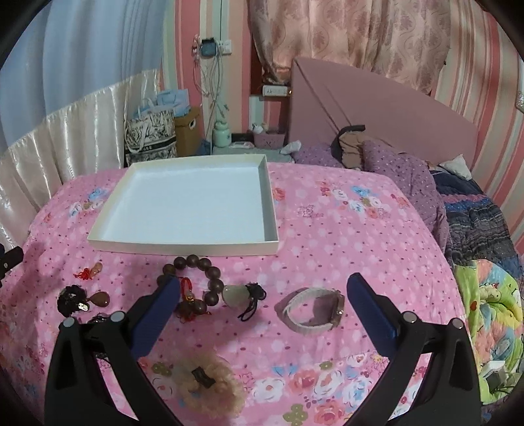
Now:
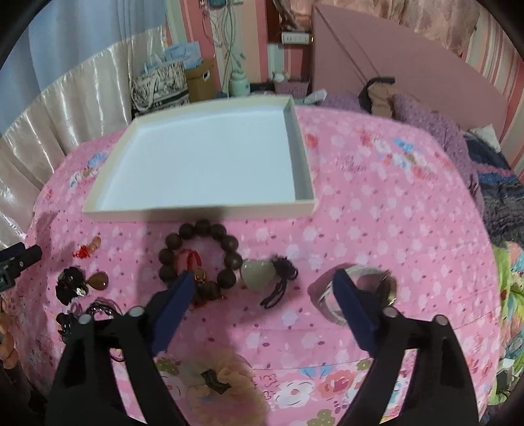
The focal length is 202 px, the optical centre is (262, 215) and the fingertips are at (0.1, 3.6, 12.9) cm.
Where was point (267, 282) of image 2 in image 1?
[242, 302]
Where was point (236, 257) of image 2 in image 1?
[219, 282]
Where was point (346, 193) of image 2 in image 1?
[305, 235]
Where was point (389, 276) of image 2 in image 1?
[338, 295]
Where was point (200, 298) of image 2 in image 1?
[190, 314]
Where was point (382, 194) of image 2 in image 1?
[336, 234]
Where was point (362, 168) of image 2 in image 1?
[319, 214]
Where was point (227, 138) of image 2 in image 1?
[211, 190]
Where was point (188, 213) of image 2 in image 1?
[180, 248]
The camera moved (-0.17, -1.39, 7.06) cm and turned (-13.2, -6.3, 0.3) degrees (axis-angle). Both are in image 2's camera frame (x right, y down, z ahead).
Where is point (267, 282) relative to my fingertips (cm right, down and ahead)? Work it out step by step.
In image 1: (242, 302)
Lens distortion: too large to triangulate
Depth ≈ 19.5 cm
Right of the camera ≈ 0.5 cm
Down from the camera ≈ 6.8 cm
From the fingertips = (right, down, depth) - fingertips = (0.5, 6.8, 19.5) - (0.1, 3.6, 12.9) = (0.4, 3.2, 6.6) cm
Would the fingertips close on that exact spot? no
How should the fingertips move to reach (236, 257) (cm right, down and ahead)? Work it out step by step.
In image 1: (219, 282)
Lens distortion: too large to triangulate
Depth ≈ 19.9 cm
Right of the camera = (x - centre x) · depth / focal length = (236 - 262) · 19.9 / 202 = -2.6 cm
Down from the camera = (y - centre y) · depth / focal length = (257 - 215) · 19.9 / 202 = 4.1 cm
From the fingertips = (right, down, depth) - fingertips = (-2.6, 4.1, 19.9) - (0.1, 3.6, 12.9) = (-2.7, 0.5, 7.0) cm
Would the fingertips close on that exact spot? no
